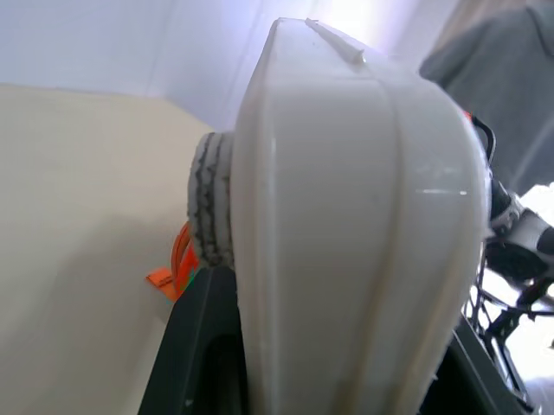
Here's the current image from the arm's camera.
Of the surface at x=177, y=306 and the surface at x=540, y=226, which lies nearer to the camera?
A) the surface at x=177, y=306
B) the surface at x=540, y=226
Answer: A
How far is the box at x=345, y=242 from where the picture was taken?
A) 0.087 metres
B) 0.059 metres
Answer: B
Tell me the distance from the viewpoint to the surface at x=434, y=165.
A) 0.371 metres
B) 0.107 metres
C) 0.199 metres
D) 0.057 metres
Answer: D
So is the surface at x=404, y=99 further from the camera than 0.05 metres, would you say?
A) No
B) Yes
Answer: B
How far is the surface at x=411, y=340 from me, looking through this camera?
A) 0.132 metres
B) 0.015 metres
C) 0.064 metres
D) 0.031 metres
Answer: C
